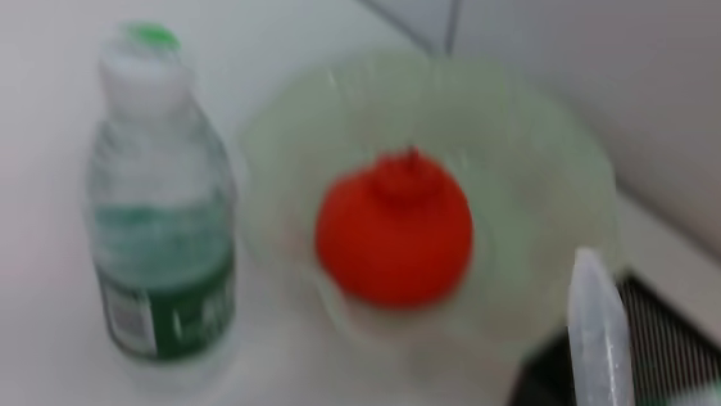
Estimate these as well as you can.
[request] How broad is the fruit plate at (534, 176)?
[reply] about 7.9 inches
[request] How far away from the viewer does the fruit plate at (534, 176) sit?
[reply] about 18.9 inches
